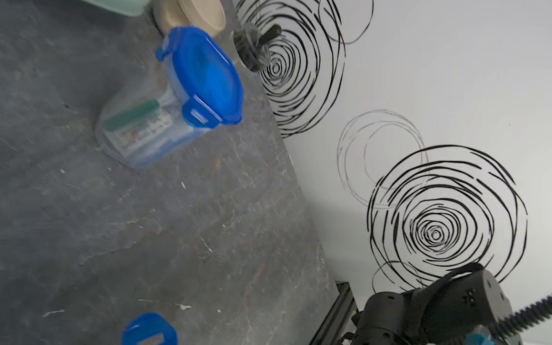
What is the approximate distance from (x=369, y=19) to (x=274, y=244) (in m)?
0.467

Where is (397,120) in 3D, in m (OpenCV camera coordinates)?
(0.256, -0.099, 0.675)

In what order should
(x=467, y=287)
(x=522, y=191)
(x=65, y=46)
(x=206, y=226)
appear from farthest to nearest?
(x=522, y=191) → (x=206, y=226) → (x=65, y=46) → (x=467, y=287)

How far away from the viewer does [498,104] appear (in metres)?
0.590

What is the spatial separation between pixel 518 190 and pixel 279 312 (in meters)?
0.504

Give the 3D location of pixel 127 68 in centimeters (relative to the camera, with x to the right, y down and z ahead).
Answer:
(-18.6, -11.9, 43.8)

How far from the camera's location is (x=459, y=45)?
2.012 ft

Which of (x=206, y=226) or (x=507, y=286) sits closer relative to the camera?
(x=206, y=226)

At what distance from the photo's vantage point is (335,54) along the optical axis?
722 mm

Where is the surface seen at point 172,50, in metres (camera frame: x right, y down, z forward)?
(-0.086, -0.094, 0.293)

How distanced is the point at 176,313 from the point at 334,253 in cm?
48.6

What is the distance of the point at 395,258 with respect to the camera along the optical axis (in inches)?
27.73

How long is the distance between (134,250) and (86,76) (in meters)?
0.189

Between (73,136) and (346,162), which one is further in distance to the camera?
(346,162)

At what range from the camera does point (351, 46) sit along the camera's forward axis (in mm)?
705

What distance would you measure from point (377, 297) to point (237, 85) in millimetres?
246

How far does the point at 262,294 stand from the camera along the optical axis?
490 millimetres

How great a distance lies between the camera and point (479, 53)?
59.8 cm

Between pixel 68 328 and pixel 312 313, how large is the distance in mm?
427

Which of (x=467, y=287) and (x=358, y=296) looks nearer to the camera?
(x=467, y=287)

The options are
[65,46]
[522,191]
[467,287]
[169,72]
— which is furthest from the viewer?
[522,191]

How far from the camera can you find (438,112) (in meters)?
0.638

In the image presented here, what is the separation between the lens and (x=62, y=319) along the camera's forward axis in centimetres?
26.9
